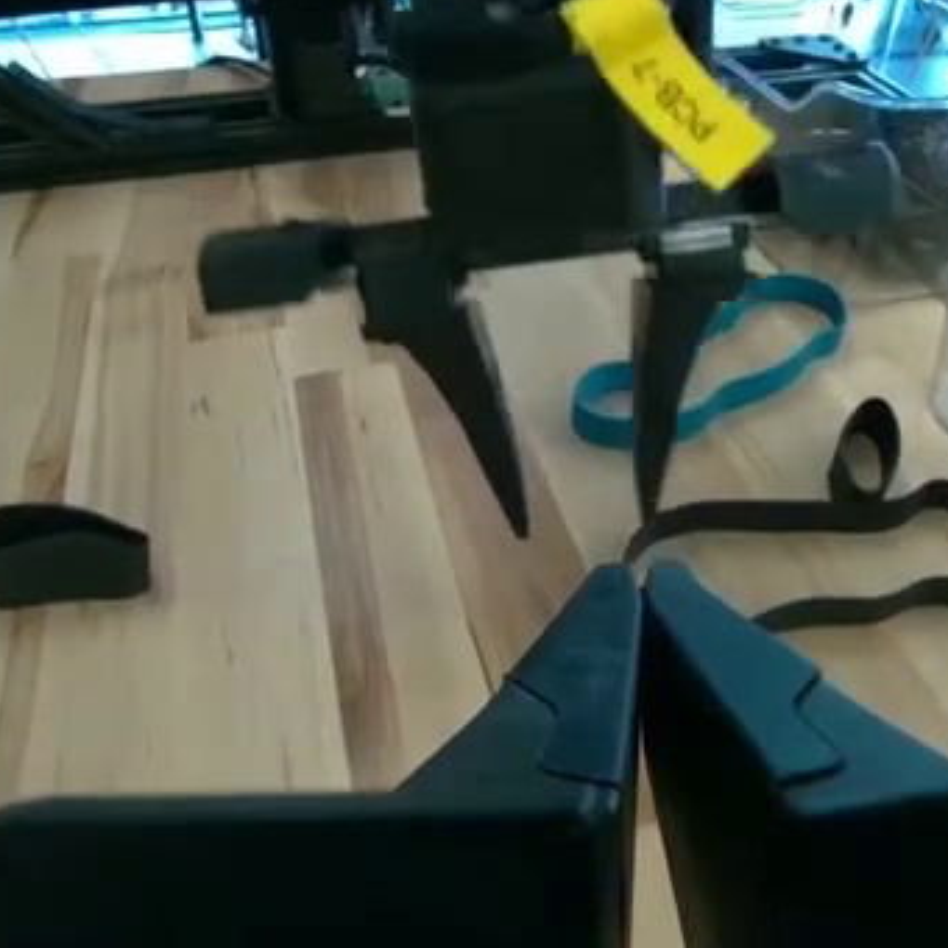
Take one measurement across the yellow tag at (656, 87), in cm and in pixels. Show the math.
Actual size ≈ 1.5 cm
Opposite edges: (631, 108), (694, 56)
Size in pixels = √((694 − 631)² + (108 − 56)²) = 82 px
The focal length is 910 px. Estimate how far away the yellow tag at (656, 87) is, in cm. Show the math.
Distance = focal length × actual size / size in pixels = 910 × 1.5 / 82 = 16.6 cm
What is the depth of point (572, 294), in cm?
44.3
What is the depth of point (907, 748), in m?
0.063
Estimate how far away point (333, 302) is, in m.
0.435
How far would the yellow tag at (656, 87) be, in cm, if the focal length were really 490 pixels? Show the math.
Distance = focal length × actual size / size in pixels = 490 × 1.5 / 82 = 9.0 cm
